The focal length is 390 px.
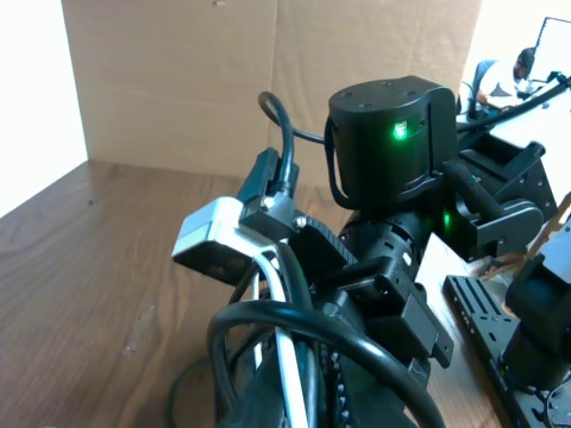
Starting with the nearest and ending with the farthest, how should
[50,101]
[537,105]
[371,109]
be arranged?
[371,109] → [537,105] → [50,101]

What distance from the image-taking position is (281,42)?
785 mm

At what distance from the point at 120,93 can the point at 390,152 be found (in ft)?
2.603

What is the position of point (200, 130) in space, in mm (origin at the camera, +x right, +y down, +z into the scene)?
(-187, -187, 878)

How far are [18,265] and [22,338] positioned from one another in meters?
0.154

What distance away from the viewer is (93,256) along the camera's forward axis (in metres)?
0.607

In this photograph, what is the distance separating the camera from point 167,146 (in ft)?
2.956

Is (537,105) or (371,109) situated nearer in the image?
(371,109)

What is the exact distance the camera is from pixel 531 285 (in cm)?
37.7

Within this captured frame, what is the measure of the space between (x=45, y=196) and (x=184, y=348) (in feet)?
1.586

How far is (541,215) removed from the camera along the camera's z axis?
228 mm

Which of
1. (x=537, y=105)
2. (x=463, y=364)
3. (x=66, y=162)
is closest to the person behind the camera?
(x=537, y=105)

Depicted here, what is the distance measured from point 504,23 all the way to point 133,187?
2.829 meters

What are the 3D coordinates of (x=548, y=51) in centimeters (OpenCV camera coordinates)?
(158.8, -98.1, 218.9)

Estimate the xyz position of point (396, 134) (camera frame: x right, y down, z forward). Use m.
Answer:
(0.058, -0.041, 0.199)

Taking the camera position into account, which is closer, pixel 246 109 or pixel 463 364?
pixel 463 364

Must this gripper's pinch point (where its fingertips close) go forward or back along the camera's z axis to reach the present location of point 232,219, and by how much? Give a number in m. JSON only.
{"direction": "forward", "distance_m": 0.078}

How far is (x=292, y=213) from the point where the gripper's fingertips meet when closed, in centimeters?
9.5

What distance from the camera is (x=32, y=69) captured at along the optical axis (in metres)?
0.715

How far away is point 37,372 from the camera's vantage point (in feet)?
1.374

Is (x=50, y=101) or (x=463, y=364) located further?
(x=50, y=101)

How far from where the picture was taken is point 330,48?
787 millimetres

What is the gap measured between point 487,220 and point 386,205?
0.205 feet

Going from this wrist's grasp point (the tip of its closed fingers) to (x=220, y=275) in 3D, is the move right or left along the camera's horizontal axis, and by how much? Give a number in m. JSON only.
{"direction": "left", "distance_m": 0.039}

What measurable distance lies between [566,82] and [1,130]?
77.4 cm

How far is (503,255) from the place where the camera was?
23.5 cm

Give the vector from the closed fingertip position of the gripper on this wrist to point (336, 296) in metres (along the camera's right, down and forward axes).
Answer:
(0.017, 0.006, 0.088)
